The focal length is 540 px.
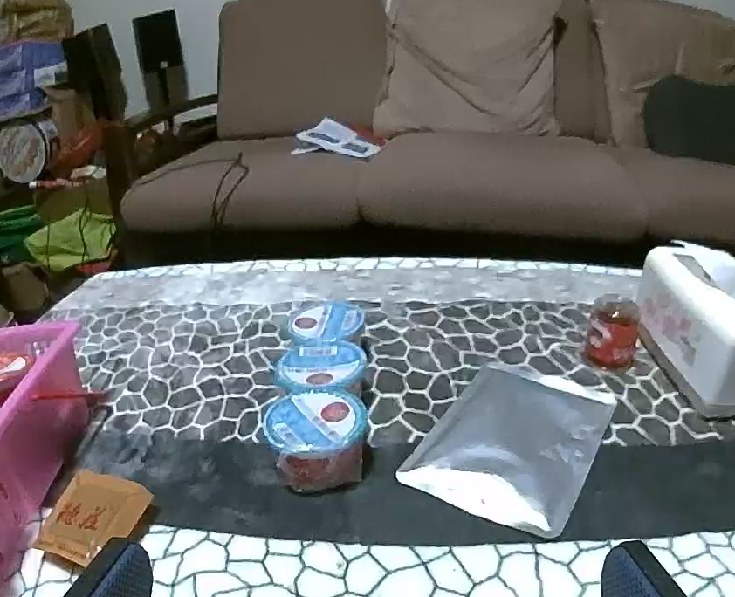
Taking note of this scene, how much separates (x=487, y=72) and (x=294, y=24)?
2.080 ft

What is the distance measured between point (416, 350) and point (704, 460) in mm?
284

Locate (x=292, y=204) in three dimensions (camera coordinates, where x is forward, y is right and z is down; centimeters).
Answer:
(116.0, -16.1, -20.7)

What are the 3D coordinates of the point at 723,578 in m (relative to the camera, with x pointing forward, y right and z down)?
(0.257, 0.233, 0.170)

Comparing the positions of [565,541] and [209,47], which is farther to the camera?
[209,47]

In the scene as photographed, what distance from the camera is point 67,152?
4.926 feet

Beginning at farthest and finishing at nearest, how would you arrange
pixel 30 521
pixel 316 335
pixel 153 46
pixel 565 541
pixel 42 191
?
pixel 153 46 → pixel 42 191 → pixel 316 335 → pixel 30 521 → pixel 565 541

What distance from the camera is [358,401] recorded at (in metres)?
0.385

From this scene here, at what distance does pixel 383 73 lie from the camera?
1.522m

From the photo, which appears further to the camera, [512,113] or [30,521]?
[512,113]

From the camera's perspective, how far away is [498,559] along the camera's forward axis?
0.299 meters

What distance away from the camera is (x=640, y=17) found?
4.436 feet

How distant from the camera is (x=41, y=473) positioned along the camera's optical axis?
36.3 cm

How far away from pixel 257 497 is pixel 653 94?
5.090 feet

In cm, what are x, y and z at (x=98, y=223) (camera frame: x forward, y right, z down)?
(141.2, -77.0, -24.2)

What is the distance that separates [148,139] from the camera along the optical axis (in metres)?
1.377

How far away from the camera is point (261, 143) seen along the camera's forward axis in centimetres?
150.5

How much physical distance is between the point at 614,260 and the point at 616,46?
0.778 metres

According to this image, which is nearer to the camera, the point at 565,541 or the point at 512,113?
the point at 565,541

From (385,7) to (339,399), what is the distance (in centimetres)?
145.9

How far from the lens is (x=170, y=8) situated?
1734mm

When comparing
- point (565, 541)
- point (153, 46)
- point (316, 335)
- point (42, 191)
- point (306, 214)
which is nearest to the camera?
point (565, 541)

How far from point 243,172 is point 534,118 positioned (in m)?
0.821
